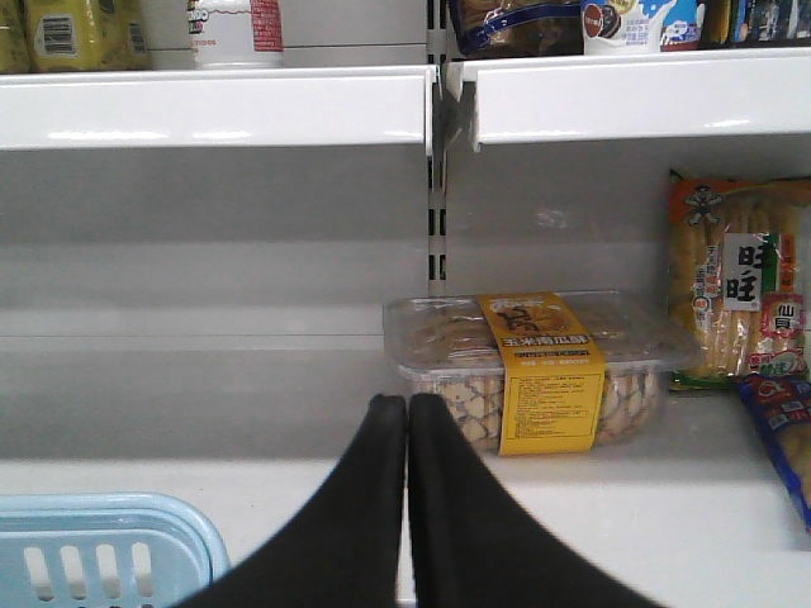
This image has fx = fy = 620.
in this photo, which way does the basket at (113, 526) have to slide to end up at the yellow label: right or left? right
Is the yellow label more than 110mm wide? Write 1 for yes and 0 for no. 0
Down or up in the picture: which way must the coke go to end up at the basket at (113, 526)? down
The basket at (113, 526) is fixed in place. Closer to the camera or farther from it: which way does the yellow label have to go to reach it? closer
